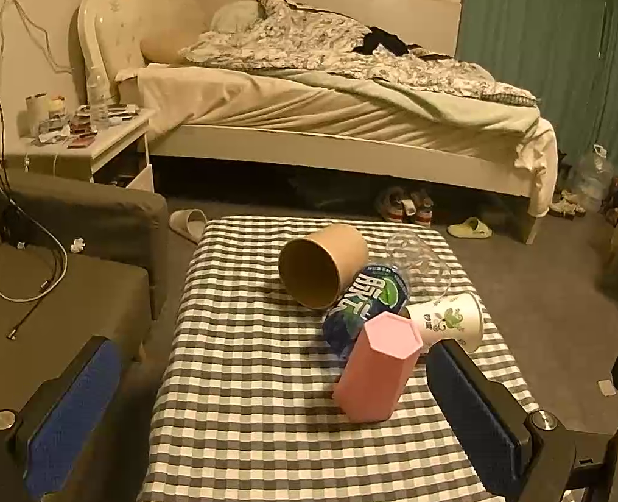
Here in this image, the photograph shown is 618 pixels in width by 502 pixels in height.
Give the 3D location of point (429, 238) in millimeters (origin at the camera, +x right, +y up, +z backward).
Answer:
(204, 20, -612)

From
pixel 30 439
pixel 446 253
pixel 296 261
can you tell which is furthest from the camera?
pixel 446 253

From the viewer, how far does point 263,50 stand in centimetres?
140.7

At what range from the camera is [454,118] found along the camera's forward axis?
52.01 inches

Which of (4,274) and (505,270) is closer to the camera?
(4,274)

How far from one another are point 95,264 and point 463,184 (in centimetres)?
140.1

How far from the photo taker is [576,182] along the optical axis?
7.450 feet

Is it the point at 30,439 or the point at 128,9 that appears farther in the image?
the point at 128,9

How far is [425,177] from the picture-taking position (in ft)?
4.865

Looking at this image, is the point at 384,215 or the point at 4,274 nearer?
the point at 4,274

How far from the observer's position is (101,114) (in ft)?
3.329

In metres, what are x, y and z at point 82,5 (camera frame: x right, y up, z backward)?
(-0.857, 0.954, -1.023)

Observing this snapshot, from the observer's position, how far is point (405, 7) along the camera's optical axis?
91.54 inches

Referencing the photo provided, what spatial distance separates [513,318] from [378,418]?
114.6 cm

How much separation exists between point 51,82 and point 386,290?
1.390m

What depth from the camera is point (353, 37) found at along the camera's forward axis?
65.63 inches

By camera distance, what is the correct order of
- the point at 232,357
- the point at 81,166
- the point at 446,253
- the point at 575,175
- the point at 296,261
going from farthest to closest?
1. the point at 575,175
2. the point at 81,166
3. the point at 446,253
4. the point at 296,261
5. the point at 232,357

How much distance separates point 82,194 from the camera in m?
0.737

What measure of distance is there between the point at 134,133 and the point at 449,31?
2.493 meters

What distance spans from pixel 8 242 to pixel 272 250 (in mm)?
762

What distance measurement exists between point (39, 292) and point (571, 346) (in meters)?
1.654

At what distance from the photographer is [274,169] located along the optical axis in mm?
1856

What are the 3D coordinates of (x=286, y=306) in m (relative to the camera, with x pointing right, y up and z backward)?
(-0.026, -0.066, -0.443)
